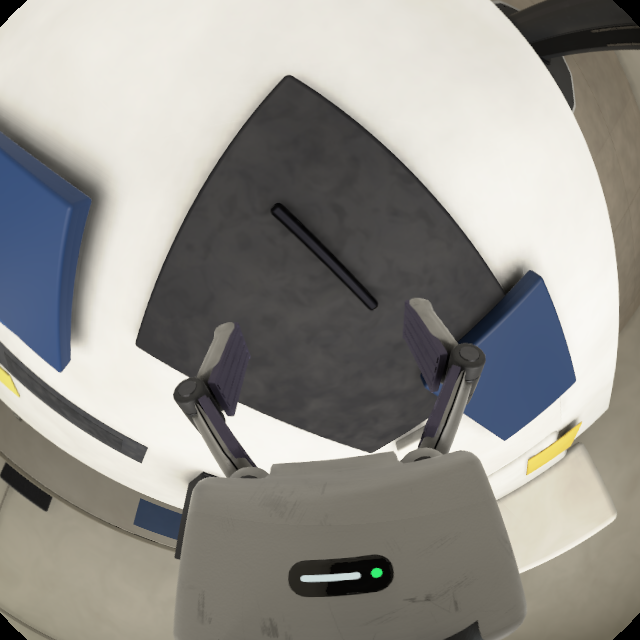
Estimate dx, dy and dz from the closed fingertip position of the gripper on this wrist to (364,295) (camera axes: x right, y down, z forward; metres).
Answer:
(0.044, -0.032, 0.129)

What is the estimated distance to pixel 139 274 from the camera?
26.9 centimetres

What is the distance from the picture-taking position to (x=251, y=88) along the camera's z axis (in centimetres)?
17.1

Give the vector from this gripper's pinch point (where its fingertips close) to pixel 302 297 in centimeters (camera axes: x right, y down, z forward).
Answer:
(-2.1, -3.1, 14.2)

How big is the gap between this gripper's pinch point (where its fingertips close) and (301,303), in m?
0.150

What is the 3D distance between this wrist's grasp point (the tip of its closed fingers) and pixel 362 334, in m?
0.180

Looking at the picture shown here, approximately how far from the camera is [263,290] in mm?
271

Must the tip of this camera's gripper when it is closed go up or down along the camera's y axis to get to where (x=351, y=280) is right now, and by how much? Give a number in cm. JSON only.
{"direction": "up", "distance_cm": 4.6}

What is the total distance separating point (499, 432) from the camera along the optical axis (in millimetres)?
419

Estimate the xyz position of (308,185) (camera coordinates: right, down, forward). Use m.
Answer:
(-0.010, -0.121, 0.214)

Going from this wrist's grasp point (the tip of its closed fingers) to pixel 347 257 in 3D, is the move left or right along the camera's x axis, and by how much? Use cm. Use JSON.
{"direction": "right", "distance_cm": 2.5}

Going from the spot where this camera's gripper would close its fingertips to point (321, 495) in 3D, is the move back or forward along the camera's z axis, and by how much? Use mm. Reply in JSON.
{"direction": "back", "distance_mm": 90}

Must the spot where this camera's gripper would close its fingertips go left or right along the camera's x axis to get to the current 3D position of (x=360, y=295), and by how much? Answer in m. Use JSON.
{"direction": "right", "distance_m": 0.039}

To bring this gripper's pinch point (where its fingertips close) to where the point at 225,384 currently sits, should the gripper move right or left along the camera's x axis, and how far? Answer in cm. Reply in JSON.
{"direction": "left", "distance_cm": 4.3}

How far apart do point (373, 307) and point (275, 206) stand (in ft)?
0.468

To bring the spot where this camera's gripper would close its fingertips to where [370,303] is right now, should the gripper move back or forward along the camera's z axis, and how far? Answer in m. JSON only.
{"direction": "forward", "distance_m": 0.134}

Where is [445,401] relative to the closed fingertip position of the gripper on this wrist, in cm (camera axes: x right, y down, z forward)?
(3.9, 2.0, -6.0)

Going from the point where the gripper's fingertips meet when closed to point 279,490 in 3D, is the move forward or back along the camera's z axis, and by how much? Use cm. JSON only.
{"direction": "back", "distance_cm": 8.8}
